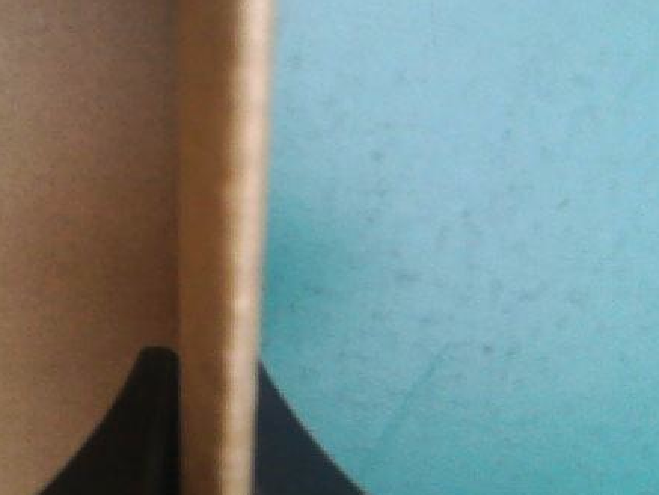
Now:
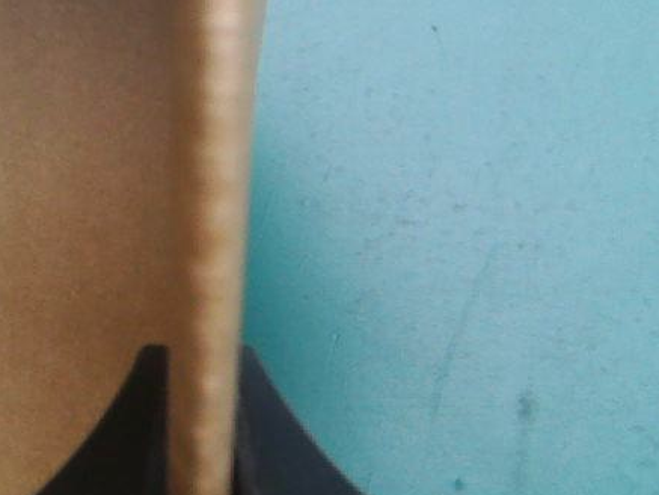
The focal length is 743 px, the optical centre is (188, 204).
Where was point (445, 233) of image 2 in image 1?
[377, 316]
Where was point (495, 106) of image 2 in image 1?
[496, 118]
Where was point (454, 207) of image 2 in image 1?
[399, 277]
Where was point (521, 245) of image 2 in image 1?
[488, 348]
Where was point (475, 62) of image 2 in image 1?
[481, 36]
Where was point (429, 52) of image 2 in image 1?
[408, 4]
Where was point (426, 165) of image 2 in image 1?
[367, 202]
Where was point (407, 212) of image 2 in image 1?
[324, 275]
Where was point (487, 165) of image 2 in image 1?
[464, 215]
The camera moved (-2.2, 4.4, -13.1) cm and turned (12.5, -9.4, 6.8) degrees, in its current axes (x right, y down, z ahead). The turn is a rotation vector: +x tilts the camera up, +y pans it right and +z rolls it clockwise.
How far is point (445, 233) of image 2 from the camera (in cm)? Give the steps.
Match in image 1: (377, 316)
Lens distortion: small
With the camera's turn undone = (377, 316) rotated by (-12.5, 9.4, -6.8) degrees = (554, 468)
Parallax in y = 468 - 233 = 235 px
Pixels from centre = 468 - 204 = 264 px
Depth = (focal length × move down - pixels from centre × move ahead) / parallax = (743 × 4.4 - 264 × (-13.1)) / 235 = (3269.2 - (-3458.4)) / 235 = 6727.6 / 235 = 28.6 cm
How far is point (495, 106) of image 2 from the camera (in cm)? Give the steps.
Match in image 1: (496, 118)
Lens distortion: small
With the camera's turn undone = (496, 118) rotated by (-12.5, 9.4, -6.8) degrees = (644, 234)
Parallax in x = 644 - 495 = 149 px
Pixels from centre = 644 - 188 = 456 px
Depth = (focal length × move right - pixels from centre × move ahead) / parallax = (743 × (-2.2) - 456 × (-13.1)) / 149 = (-1634.6 - (-5973.6)) / 149 = 4339 / 149 = 29.1 cm
